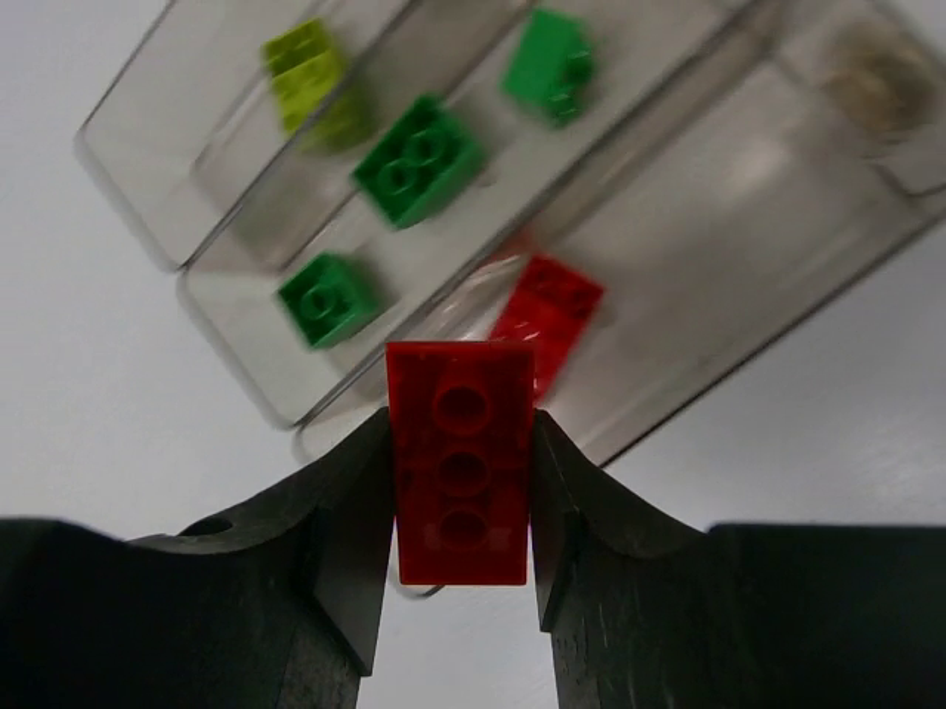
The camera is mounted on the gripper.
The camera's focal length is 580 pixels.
**Determine whether the green brick at (330, 302) is wider than 6 cm.**
No.

**I'm wondering whether the green lego at (429, 155) is less wide than 11 cm.**
Yes.

